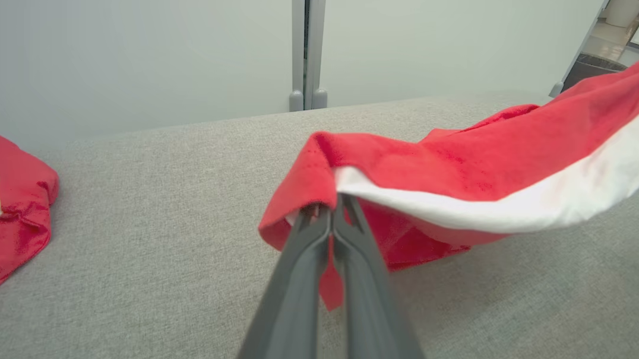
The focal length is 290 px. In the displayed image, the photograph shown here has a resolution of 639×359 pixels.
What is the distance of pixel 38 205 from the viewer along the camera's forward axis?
0.223m

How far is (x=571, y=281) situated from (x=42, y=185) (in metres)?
0.447

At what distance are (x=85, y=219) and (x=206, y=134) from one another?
0.165 metres

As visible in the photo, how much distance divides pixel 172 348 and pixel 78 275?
0.095 meters

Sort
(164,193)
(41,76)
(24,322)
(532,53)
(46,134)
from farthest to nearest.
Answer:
(532,53) > (46,134) > (41,76) > (164,193) > (24,322)

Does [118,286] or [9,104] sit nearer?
[118,286]

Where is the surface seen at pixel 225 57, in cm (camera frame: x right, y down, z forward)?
(-22.1, -28.7, 67.2)

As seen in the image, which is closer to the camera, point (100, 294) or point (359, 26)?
point (100, 294)

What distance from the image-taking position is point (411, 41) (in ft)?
2.642

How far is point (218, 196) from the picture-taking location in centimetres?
27.0

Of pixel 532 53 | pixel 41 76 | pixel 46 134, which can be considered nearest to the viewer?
pixel 41 76

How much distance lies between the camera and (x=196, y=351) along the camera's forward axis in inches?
6.86

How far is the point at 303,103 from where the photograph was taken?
831 millimetres

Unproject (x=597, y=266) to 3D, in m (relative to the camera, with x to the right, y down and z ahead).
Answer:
(0.246, 0.078, 0.244)

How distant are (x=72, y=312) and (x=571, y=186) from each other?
29.3 centimetres

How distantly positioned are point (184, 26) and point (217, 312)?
24.56 inches

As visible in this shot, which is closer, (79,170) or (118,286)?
(118,286)

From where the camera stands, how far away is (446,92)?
96.2 centimetres

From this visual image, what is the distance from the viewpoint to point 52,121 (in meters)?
0.618

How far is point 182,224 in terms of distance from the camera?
0.243m

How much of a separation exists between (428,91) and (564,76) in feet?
1.996

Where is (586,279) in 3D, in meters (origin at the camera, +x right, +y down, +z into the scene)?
(0.225, 0.084, 0.233)

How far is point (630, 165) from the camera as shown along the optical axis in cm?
13.1
